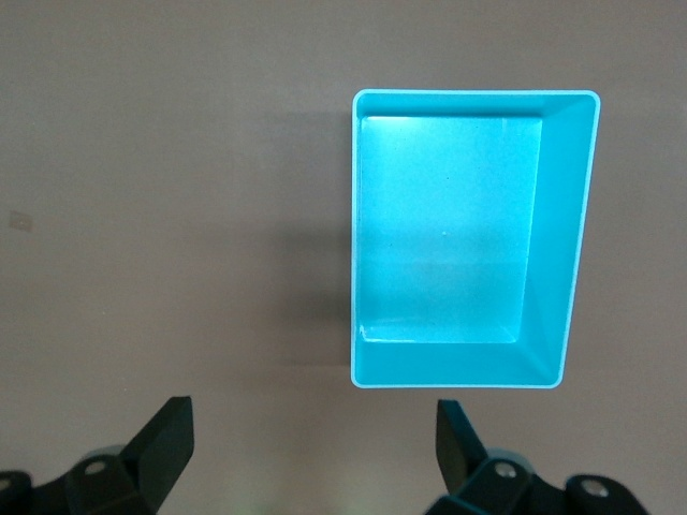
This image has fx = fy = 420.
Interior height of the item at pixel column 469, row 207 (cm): 9.7
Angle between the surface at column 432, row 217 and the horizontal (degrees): 0
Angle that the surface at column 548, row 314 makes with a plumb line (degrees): 3
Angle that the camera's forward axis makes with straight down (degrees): 13
